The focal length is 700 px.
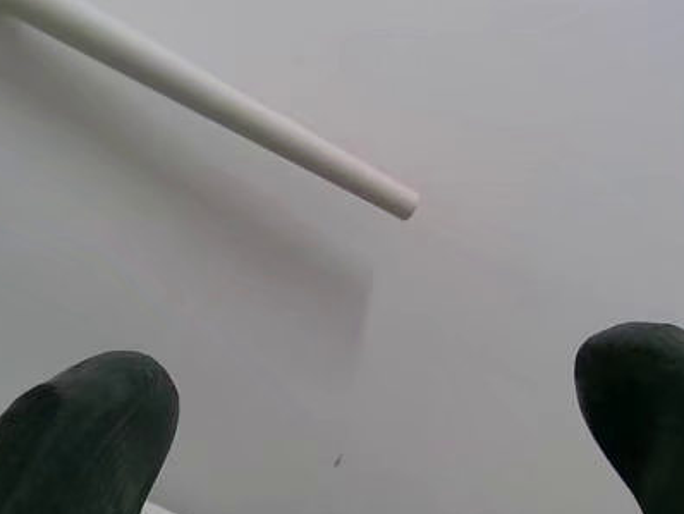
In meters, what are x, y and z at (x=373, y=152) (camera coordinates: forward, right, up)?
(0.551, 0.025, 0.082)

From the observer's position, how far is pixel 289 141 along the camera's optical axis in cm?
50.5

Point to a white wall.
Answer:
[540, 97]

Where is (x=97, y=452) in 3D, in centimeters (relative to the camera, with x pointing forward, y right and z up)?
(7.2, -2.6, -2.1)

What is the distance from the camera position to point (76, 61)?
1.664ft

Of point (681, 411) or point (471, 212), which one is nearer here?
point (681, 411)

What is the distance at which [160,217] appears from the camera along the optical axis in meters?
0.545

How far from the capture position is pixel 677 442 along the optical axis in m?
0.082

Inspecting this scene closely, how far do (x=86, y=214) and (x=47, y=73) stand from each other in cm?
10.5

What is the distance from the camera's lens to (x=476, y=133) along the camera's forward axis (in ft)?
1.893

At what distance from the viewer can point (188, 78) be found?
0.485 meters

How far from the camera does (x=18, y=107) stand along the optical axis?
1.639 feet

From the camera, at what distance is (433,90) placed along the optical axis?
561 millimetres

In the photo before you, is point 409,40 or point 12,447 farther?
point 409,40

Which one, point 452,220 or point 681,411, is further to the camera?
point 452,220

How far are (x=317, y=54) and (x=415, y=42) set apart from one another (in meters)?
0.080

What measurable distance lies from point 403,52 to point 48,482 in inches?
20.63

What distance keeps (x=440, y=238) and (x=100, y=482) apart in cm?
52.8
